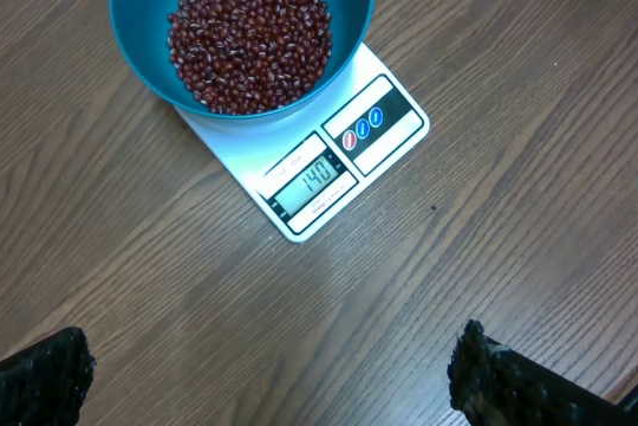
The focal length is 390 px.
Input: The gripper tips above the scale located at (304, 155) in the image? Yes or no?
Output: No.
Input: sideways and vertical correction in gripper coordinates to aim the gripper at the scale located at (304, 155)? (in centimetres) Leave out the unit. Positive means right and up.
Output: [+2.2, -2.3]
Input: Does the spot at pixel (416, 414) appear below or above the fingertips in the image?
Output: Below.
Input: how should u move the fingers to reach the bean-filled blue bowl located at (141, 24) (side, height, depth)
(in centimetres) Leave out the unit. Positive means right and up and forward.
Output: [-9.6, +7.4, +22.8]
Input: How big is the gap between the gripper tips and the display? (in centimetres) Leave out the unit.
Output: 23.1
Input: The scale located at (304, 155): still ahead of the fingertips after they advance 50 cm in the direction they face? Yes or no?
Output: No.
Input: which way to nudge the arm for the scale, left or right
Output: right
